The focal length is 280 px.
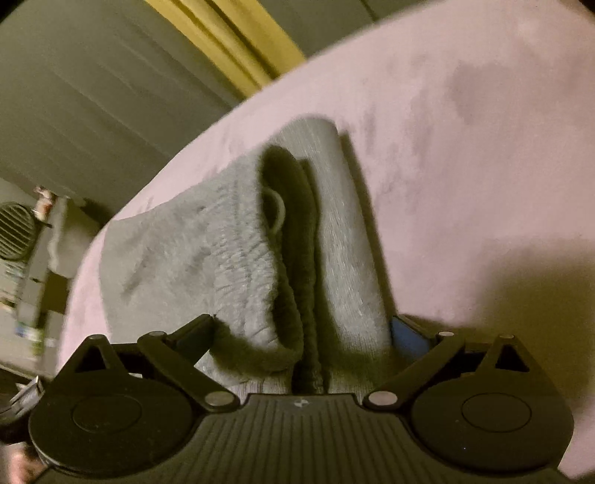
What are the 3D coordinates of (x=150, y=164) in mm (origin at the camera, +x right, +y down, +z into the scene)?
(-890, -533, 1403)

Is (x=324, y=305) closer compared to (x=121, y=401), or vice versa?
(x=121, y=401)

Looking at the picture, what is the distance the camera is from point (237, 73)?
1.016 meters

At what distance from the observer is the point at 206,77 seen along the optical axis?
39.95 inches

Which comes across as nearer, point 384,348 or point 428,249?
point 384,348

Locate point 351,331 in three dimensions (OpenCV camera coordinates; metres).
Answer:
(0.027, 0.040, 0.139)

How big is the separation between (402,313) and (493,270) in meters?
0.063

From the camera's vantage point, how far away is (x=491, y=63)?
189mm

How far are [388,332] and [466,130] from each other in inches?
6.99

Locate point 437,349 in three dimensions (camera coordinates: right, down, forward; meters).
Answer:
(0.045, 0.031, 0.079)

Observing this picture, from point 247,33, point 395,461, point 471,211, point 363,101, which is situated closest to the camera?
point 395,461

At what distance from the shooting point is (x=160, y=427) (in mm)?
44

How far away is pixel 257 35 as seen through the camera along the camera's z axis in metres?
0.877

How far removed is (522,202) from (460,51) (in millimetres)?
235

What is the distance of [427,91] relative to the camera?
0.738 feet

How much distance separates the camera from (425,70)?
0.242 meters

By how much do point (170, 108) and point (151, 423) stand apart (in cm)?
145.5

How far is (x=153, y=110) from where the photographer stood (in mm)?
1112

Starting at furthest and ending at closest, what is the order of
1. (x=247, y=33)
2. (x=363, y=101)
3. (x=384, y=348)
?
(x=247, y=33), (x=363, y=101), (x=384, y=348)

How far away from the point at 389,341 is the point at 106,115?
5.377 ft

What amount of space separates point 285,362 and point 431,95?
0.267 metres

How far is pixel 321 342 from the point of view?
0.474 ft

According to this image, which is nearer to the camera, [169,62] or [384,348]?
[384,348]
